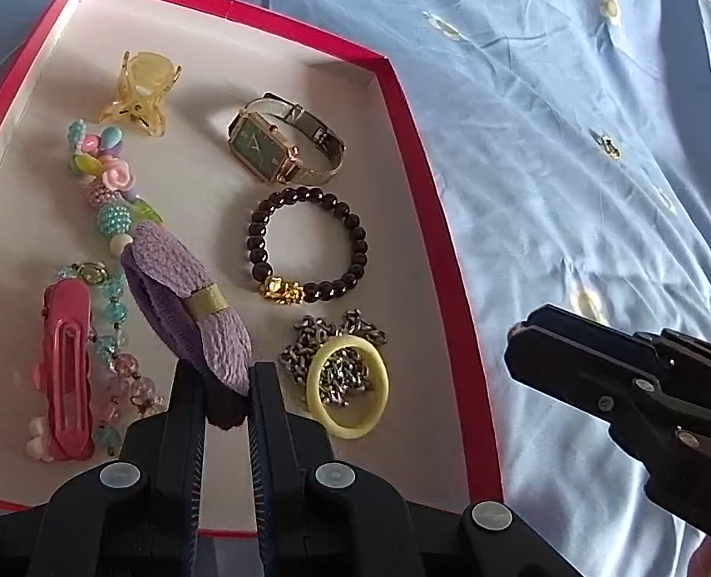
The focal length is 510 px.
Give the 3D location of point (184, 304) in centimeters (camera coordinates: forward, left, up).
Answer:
(12.2, 4.2, -0.4)

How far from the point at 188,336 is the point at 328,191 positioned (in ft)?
0.515

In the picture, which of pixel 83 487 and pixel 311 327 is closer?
pixel 83 487

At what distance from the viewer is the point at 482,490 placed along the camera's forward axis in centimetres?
19.4

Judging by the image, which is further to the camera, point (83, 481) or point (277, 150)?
point (277, 150)

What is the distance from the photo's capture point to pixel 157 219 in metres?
0.194

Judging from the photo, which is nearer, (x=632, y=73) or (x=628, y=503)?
(x=628, y=503)

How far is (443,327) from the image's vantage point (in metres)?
0.239

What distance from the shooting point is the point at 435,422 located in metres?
0.218

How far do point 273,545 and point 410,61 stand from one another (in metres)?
0.373

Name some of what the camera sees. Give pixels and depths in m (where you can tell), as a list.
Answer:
- pastel bead charm string (105, 186)
- silver chain (313, 348)
- purple bow hair clip (188, 311): 0.121 m
- pale yellow ring (348, 385)
- pink snap clip (66, 370): 0.139 m
- red tray (439, 234): 0.254 m

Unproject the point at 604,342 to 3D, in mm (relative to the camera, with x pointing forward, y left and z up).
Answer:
(171, -92, -21)

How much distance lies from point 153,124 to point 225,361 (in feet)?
0.488

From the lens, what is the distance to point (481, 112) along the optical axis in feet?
1.252

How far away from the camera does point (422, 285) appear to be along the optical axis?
0.253 m

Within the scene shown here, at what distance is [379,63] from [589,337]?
240 mm

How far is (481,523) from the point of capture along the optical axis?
75mm

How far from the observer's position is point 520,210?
348 millimetres
